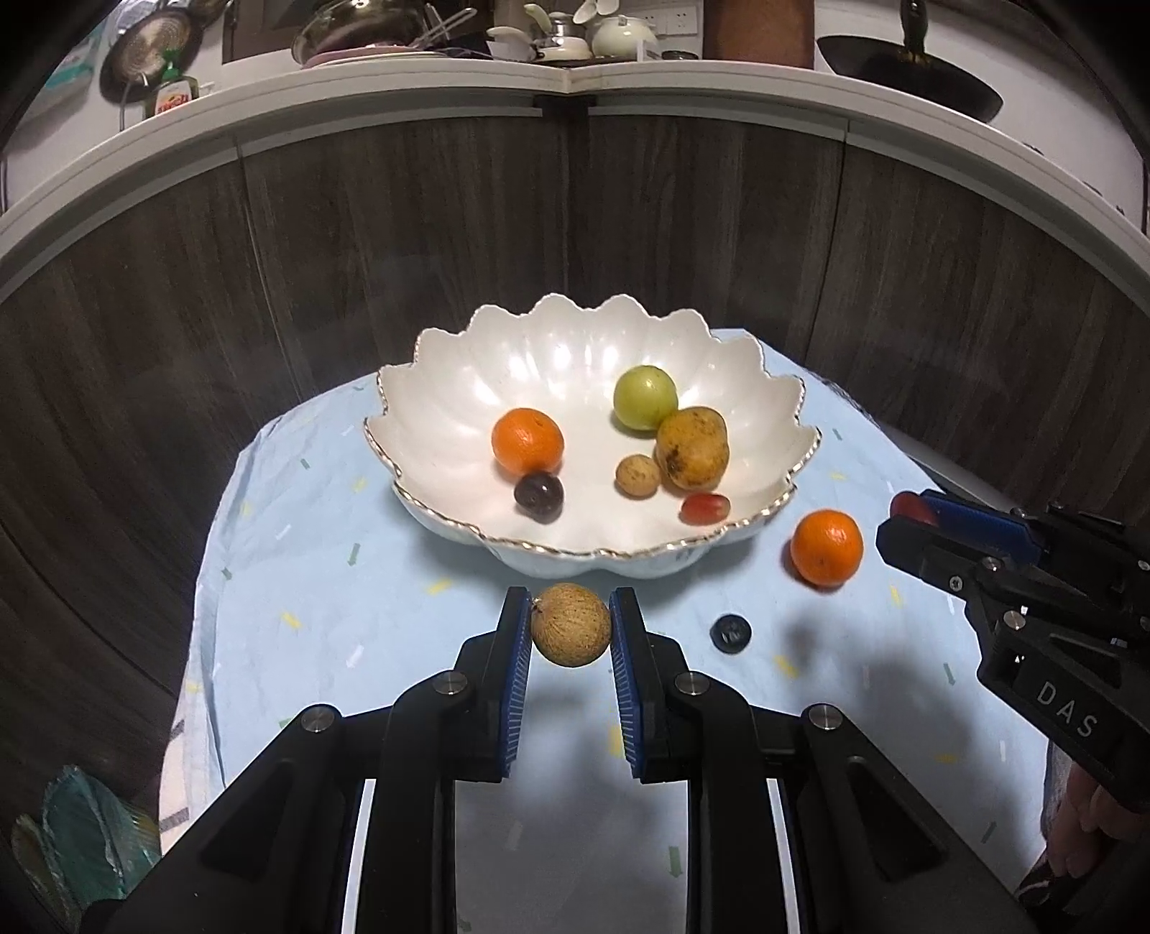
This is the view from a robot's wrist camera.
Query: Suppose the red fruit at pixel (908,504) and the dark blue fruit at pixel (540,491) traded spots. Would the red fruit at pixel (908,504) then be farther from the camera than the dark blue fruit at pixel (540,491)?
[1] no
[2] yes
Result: 2
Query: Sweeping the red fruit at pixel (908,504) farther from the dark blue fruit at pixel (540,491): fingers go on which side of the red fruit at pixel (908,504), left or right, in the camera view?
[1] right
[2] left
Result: 2
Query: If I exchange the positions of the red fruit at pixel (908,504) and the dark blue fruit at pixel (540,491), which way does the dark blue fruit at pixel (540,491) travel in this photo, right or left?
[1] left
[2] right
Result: 2
